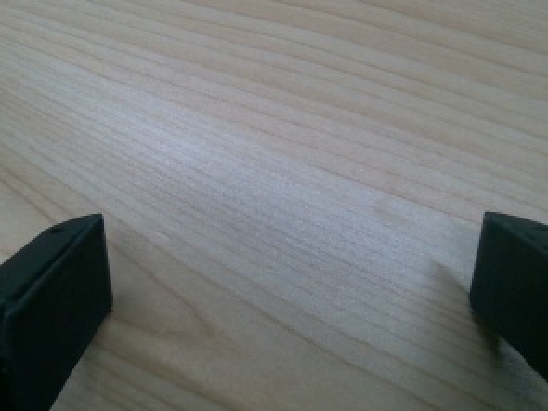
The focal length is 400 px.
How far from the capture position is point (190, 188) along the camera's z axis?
4.37 inches

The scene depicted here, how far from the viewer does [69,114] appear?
0.121 metres

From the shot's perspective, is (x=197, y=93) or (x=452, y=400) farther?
(x=197, y=93)

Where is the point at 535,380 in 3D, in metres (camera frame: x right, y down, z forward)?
(0.058, 0.039, 0.093)

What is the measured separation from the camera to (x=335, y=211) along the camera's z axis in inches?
4.32

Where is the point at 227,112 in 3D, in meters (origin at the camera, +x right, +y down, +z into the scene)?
(-0.015, -0.029, 0.124)

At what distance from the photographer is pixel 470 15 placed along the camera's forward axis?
0.148 metres

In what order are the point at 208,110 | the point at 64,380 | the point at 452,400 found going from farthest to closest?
the point at 208,110 > the point at 452,400 > the point at 64,380

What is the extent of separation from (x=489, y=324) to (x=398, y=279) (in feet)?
0.069

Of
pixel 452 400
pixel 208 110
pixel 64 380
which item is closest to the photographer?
pixel 64 380

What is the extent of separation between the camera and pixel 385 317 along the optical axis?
9.8 centimetres

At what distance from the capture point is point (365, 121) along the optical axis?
12.4 cm

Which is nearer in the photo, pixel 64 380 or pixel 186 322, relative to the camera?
pixel 64 380

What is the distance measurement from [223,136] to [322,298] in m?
0.055

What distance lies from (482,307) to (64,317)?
0.283ft

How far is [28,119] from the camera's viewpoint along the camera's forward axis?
12.0 centimetres

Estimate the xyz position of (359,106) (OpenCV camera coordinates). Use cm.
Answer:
(2.6, -3.1, 12.7)

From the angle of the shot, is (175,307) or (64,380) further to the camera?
(175,307)

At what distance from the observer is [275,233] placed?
0.348ft

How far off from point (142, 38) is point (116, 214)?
6.9 centimetres

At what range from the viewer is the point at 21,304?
0.184 ft

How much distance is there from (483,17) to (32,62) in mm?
159

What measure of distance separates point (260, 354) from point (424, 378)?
0.037m
